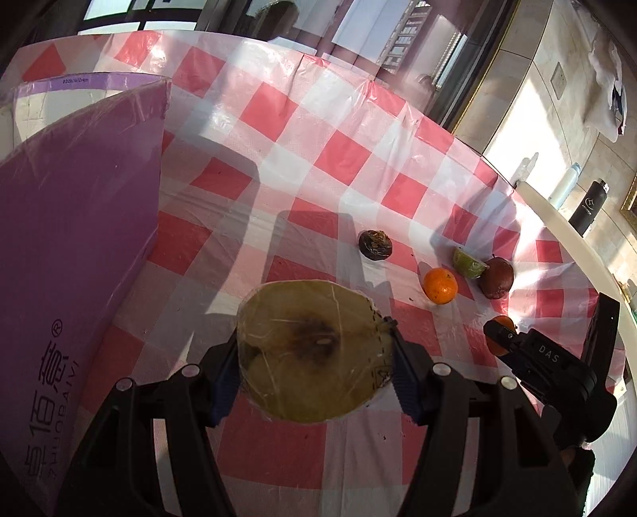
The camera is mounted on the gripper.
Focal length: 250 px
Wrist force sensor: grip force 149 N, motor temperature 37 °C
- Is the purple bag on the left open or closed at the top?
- The purple bag is open at the top.
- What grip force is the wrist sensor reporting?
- The grip force is reported as 149 N.
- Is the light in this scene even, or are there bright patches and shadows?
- It is uneven, with bright patches of sunlight and clear shadows across the tablecloth.
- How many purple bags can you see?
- Just one
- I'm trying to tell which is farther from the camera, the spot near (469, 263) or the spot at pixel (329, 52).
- the spot at pixel (329, 52)
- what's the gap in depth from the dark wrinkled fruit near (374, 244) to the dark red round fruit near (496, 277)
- 5.1 cm
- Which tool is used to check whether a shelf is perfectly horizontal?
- A spirit level
